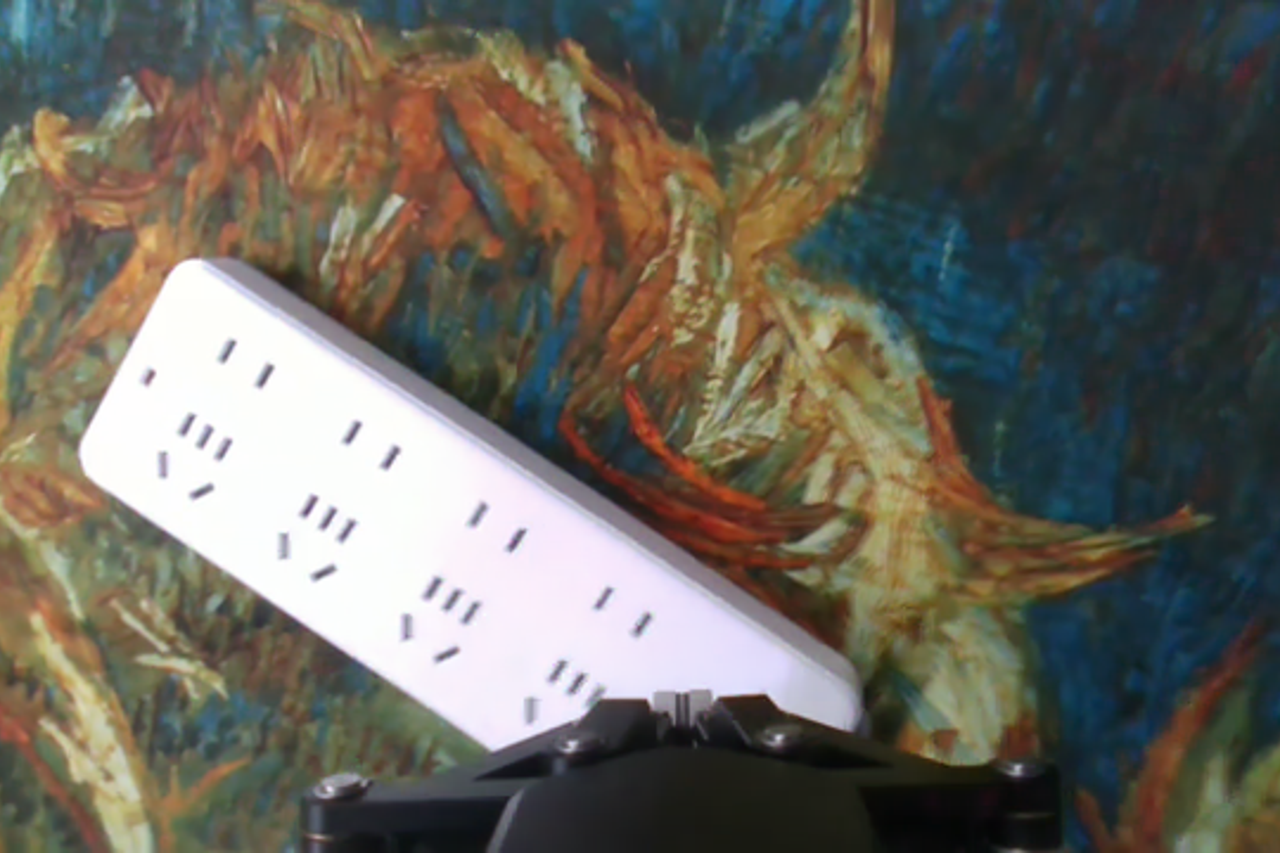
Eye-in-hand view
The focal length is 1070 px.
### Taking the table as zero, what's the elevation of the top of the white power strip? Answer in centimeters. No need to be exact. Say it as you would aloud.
Three centimetres.

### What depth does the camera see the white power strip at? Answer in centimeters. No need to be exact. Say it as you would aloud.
Thirty centimetres.

